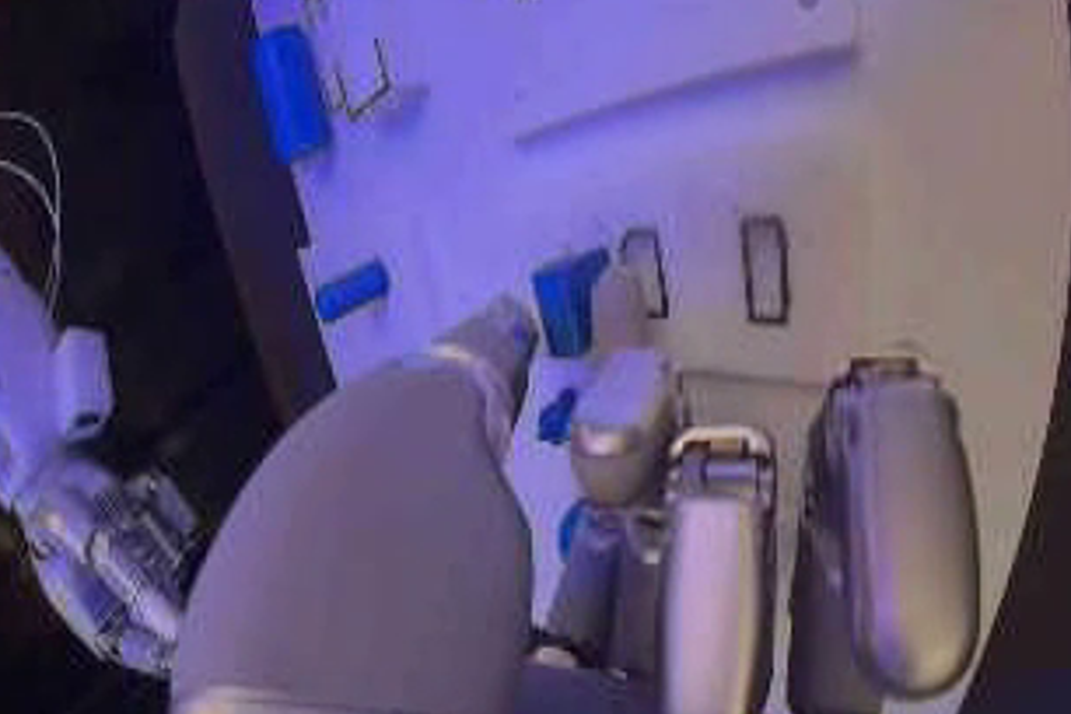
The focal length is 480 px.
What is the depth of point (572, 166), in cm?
14.3
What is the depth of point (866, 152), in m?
0.089
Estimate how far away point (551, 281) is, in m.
0.132
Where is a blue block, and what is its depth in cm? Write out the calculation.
Location: (285, 64)
Opposite edges: (275, 29), (306, 155)
Size in the image = sqrt((306 - 275)^2 + (155 - 29)^2) = 130 px
Real size ≈ 5.8 cm
Depth = focal length * real size / size in the image = 480 * 5.8 / 130 = 21.4 cm
